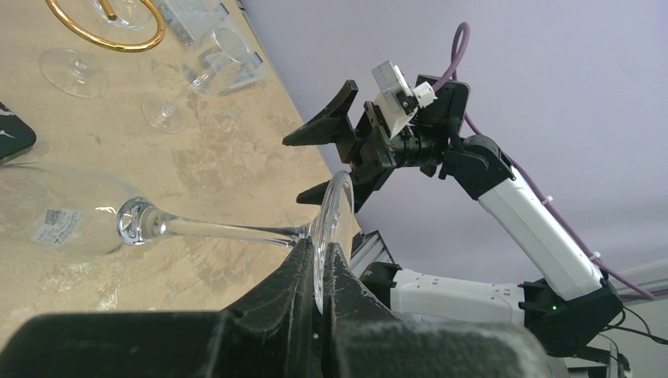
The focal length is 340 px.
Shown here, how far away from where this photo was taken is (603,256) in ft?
2.348

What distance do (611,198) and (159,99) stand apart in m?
0.865

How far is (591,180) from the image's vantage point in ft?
2.241

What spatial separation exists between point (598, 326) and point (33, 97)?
743mm

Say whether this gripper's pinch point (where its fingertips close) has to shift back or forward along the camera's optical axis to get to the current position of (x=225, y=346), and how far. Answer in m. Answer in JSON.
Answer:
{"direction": "back", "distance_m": 0.111}

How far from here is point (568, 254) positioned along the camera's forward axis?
1.386 ft

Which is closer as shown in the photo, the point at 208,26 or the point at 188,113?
the point at 188,113

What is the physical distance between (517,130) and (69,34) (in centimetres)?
79.4

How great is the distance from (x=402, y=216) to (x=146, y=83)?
617mm

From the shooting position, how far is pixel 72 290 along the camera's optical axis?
349mm

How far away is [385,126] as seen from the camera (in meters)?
0.396

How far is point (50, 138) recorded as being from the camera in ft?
1.284

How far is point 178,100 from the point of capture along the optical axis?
56.2 cm

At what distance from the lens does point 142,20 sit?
0.571m

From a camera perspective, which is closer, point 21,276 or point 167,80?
point 21,276

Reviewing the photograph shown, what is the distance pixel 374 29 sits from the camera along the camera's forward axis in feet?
2.516

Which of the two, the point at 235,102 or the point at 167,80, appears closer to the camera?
the point at 167,80

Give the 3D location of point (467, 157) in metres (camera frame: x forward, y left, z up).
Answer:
(0.418, -0.159, 0.043)

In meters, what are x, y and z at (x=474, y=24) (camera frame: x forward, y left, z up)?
(0.685, -0.276, 0.341)

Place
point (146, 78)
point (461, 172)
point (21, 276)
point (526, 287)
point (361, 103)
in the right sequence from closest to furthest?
point (21, 276) → point (461, 172) → point (526, 287) → point (146, 78) → point (361, 103)

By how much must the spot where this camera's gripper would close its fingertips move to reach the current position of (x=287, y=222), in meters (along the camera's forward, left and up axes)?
(0.501, 0.092, -0.034)

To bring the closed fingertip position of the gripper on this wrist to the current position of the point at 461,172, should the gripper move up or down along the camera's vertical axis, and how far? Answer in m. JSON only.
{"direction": "up", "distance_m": 0.049}

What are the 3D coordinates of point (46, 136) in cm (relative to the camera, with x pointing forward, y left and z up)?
(38.8, 34.0, 6.4)

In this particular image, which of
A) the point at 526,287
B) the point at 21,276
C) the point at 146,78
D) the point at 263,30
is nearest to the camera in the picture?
the point at 21,276

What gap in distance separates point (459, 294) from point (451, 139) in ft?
0.781

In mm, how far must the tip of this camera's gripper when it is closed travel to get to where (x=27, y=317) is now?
344

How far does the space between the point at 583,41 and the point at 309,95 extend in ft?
1.948
